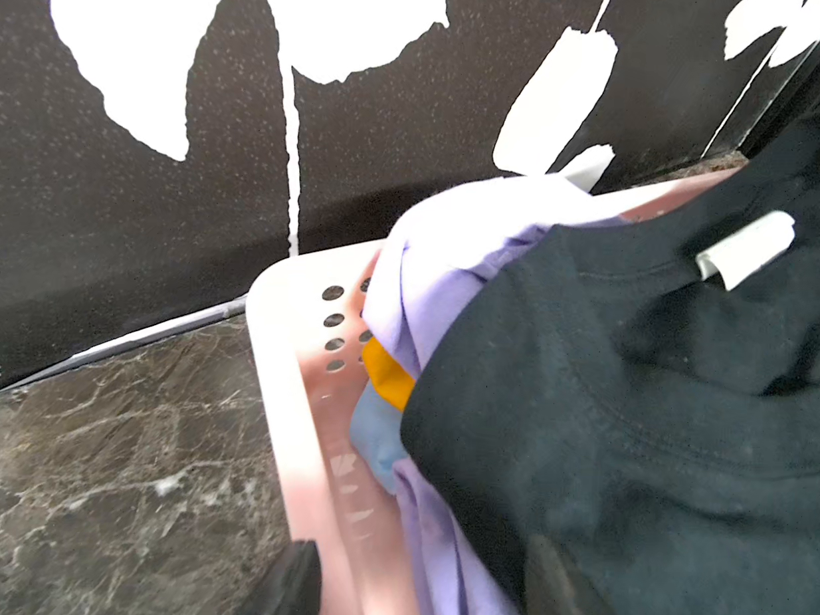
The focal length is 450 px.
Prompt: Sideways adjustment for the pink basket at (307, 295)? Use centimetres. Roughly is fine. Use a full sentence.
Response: Relative to the jaws, the side-to-side position of the pink basket at (307, 295) is 4 centimetres left.

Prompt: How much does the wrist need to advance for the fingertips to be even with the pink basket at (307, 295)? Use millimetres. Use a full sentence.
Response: In the pointing direction, the distance still to close between the jaws and the pink basket at (307, 295) is 82 millimetres.

